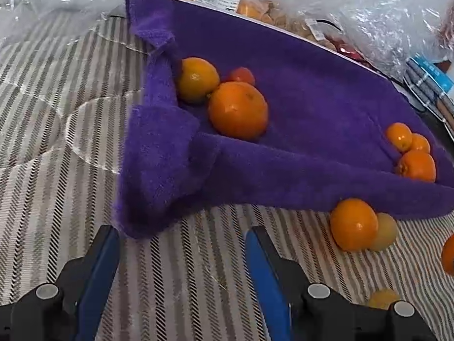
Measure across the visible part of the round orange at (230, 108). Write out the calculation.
Real size ≈ 4.1 cm
Edges: (208, 105), (268, 115)
Size in pixels = √((268 - 208)² + (115 - 105)²) = 61 px
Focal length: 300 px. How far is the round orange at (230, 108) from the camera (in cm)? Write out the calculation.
Distance = focal length × real size / size in pixels = 300 × 4.1 / 61 = 20.2 cm
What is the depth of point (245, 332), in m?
0.120
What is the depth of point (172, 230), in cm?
14.9
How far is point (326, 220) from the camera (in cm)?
18.4
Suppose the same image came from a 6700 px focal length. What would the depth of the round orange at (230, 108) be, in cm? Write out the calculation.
Distance = focal length × real size / size in pixels = 6700 × 4.1 / 61 = 450.3 cm
